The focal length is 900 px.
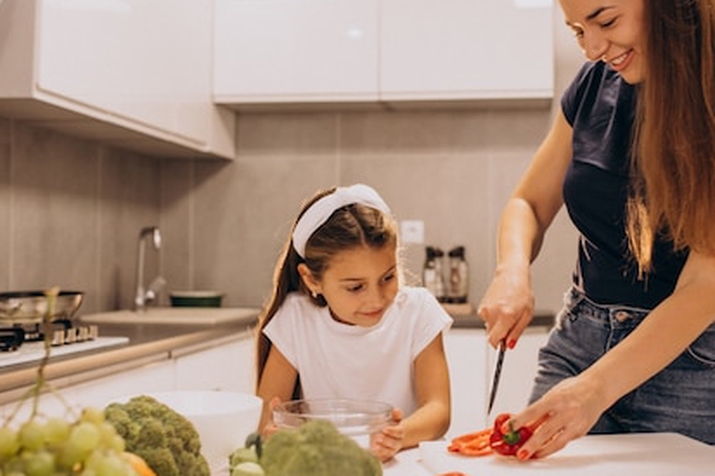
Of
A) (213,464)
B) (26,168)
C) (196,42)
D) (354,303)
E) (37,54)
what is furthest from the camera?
(196,42)

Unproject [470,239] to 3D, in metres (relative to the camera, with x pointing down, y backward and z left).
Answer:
(0.01, -3.80, -0.48)

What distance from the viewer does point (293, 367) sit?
1.86m

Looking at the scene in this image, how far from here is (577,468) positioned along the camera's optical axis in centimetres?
104

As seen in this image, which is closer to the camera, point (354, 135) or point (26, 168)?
point (26, 168)

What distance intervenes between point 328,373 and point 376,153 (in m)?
2.10

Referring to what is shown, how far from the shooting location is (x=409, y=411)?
1.90 m

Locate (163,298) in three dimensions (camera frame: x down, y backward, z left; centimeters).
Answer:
(26, -389, 83)

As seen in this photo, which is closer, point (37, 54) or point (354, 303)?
point (354, 303)

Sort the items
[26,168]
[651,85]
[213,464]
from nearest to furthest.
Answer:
[213,464], [651,85], [26,168]

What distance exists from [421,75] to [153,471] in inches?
111

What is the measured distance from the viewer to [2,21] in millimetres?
2414

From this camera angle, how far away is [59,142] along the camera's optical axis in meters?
3.18

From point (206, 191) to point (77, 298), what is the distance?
63.9 inches

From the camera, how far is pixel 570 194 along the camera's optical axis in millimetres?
1628

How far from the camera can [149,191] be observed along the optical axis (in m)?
3.95

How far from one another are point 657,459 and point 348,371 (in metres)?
0.88

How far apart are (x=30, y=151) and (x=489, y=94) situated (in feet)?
5.47

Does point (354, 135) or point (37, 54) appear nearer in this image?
point (37, 54)

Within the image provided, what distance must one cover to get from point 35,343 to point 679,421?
1.58 metres

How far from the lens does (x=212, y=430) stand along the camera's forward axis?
1034mm

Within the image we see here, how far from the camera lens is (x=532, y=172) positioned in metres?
1.76

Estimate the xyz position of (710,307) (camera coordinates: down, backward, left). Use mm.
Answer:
(98, -1255, -501)
